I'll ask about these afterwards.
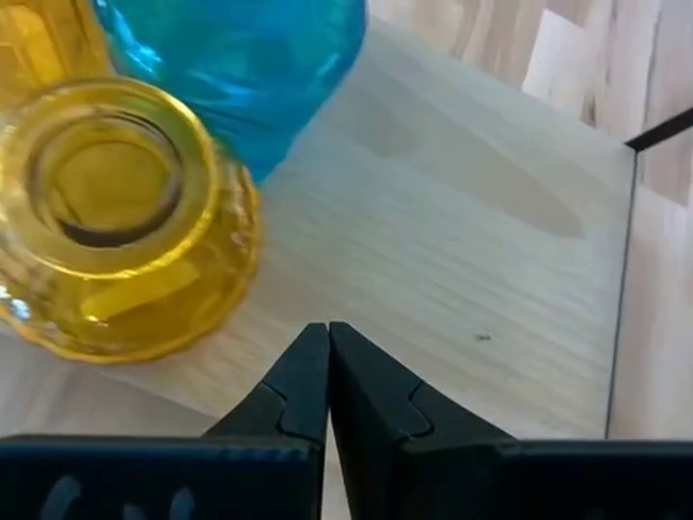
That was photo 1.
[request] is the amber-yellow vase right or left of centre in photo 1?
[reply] left
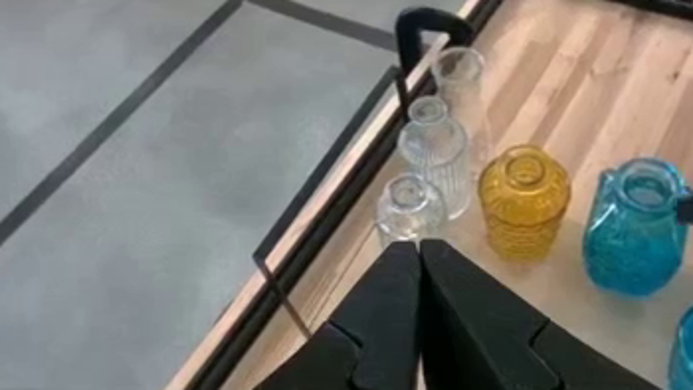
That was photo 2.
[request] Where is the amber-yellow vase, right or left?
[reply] right
